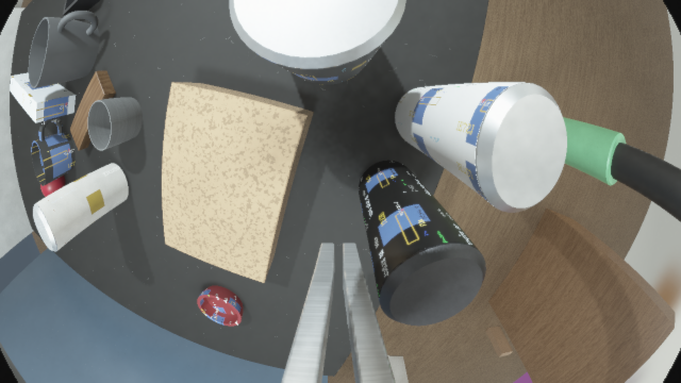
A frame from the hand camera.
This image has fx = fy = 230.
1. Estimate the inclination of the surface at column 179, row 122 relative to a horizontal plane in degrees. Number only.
0
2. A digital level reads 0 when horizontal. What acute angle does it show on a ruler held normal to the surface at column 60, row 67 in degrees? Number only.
2
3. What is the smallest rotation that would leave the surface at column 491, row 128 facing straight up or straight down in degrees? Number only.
45
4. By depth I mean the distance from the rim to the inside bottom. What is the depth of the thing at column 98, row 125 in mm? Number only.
42
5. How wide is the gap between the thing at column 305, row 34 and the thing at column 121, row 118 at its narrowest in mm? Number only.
170
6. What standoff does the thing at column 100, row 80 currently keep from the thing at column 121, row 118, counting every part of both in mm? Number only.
17
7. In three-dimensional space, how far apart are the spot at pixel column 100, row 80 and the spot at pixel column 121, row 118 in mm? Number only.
84
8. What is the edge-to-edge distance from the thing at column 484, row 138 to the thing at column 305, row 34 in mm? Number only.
40
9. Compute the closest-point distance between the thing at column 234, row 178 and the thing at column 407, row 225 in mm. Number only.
57
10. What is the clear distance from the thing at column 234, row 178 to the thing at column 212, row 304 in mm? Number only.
81
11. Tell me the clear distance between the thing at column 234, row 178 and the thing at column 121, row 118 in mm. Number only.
72
